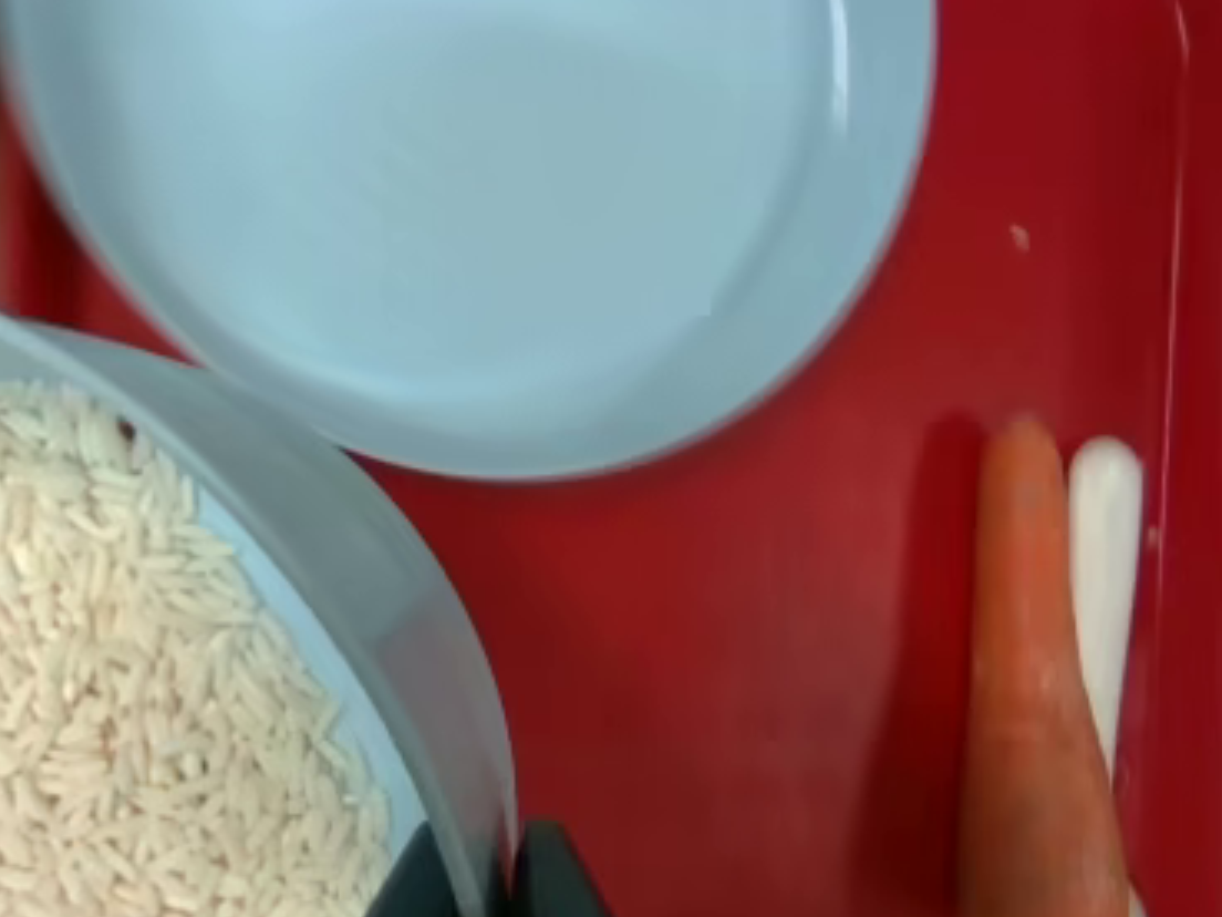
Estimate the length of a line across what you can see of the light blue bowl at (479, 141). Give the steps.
Actual size ≈ 17.5 cm
Edge pixels: (54, 184), (908, 184)
Apparent size = 908 − 54 = 854 px
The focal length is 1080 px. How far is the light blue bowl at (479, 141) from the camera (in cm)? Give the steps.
Depth = focal length × actual size ÷ apparent size = 1080 × 17.5 ÷ 854 = 22.1 cm
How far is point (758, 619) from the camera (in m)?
0.250
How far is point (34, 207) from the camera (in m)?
0.202
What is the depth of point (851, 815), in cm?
25.7
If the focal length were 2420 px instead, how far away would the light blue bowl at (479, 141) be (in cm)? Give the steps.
Depth = focal length × actual size ÷ apparent size = 2420 × 17.5 ÷ 854 = 49.6 cm
